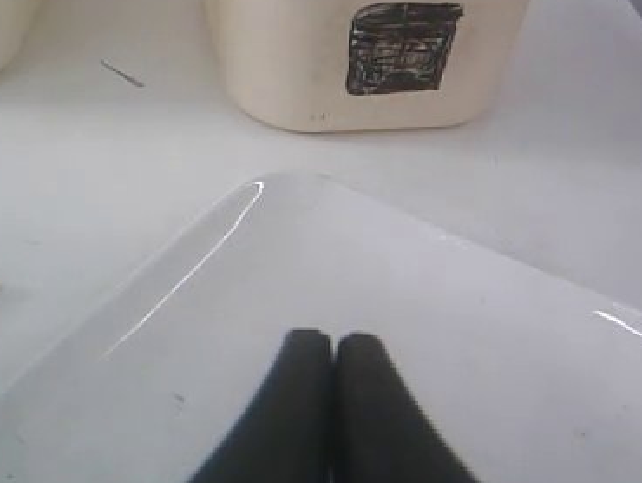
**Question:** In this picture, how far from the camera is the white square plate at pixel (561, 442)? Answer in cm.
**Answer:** 31.5 centimeters

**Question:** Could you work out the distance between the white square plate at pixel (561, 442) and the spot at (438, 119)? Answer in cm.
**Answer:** 18.3 centimeters

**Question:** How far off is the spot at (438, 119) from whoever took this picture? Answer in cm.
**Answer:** 43.7 centimeters

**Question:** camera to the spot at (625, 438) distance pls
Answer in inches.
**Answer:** 12.5 inches

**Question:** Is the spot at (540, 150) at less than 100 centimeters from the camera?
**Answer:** Yep

